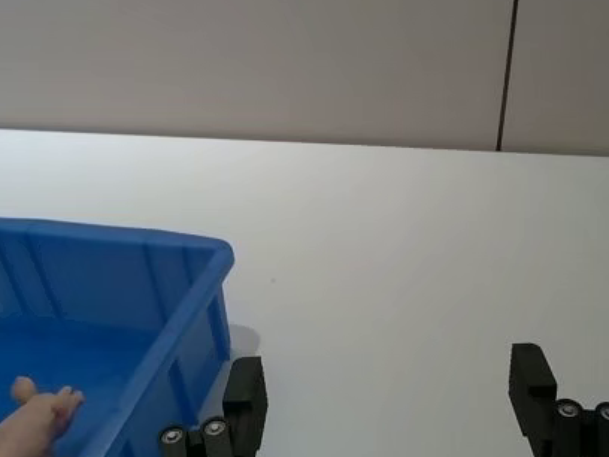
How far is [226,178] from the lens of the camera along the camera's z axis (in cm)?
54.8

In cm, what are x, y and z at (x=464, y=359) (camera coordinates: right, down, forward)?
(9.9, 8.0, 35.4)

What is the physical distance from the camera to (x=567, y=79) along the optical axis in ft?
1.692

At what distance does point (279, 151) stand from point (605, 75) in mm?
313

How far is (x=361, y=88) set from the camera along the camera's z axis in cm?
56.6

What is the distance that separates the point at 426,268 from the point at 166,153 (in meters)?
0.295

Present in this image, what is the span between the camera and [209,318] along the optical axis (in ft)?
1.086

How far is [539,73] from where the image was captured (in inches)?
20.43

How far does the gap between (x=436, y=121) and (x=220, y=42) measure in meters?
0.222

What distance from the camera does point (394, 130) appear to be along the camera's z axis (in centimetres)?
58.4

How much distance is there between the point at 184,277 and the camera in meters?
0.349

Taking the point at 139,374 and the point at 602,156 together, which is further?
the point at 602,156

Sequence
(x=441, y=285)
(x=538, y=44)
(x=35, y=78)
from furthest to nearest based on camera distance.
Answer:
(x=35, y=78), (x=538, y=44), (x=441, y=285)

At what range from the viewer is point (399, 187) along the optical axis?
518 millimetres

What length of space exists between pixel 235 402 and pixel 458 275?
0.290 metres

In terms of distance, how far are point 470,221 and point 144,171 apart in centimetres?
30.4

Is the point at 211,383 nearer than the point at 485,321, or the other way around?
the point at 211,383

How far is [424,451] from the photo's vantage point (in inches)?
11.98

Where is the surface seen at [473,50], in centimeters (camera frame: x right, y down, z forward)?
(15.4, -16.3, 52.0)

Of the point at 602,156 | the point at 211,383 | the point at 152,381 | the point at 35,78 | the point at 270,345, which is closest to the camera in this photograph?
the point at 152,381

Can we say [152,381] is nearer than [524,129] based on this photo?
Yes

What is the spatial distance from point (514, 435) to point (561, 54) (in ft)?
1.160

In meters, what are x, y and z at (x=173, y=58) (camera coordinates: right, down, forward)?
(-0.126, -0.166, 0.587)
